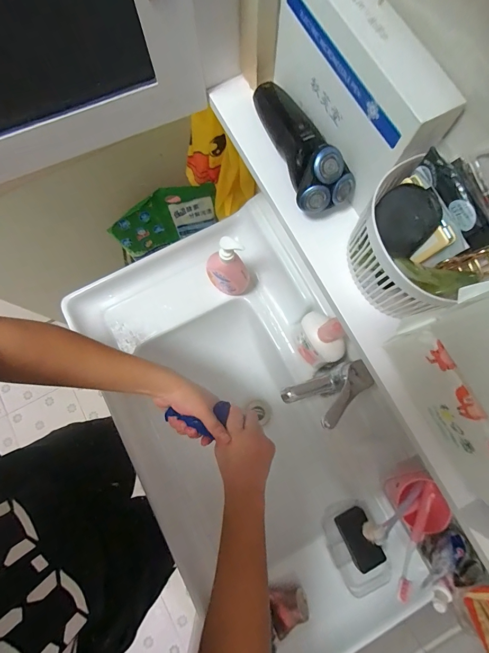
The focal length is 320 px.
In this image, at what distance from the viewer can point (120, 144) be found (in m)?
0.748

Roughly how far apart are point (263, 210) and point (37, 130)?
16.90 inches

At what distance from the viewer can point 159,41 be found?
0.964ft

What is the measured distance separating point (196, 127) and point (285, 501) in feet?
2.607

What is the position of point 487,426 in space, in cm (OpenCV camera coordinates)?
(16.8, 6.9, 21.9)

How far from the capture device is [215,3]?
0.288 meters

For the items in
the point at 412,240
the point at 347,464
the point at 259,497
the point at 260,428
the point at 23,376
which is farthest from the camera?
the point at 347,464

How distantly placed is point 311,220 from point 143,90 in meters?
0.221

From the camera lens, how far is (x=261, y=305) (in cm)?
68.4

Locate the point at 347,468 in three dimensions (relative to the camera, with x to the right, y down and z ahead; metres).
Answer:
(0.216, 0.295, 0.661)

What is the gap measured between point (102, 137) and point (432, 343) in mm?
392

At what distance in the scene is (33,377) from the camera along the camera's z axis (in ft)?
1.311

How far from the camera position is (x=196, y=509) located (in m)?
0.711

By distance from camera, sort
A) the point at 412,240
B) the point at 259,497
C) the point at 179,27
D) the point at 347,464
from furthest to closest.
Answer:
the point at 347,464, the point at 259,497, the point at 179,27, the point at 412,240

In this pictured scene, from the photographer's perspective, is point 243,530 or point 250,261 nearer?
point 243,530

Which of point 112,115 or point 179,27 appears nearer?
point 179,27

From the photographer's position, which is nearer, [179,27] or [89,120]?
[179,27]

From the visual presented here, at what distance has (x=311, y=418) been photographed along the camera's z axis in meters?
0.747

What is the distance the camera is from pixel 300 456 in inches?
28.77

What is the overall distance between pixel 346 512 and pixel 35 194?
97.8 centimetres

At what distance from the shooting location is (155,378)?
1.519 ft

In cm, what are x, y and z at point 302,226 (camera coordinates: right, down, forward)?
(6.4, -11.1, 35.1)

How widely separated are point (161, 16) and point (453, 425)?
1.380 ft
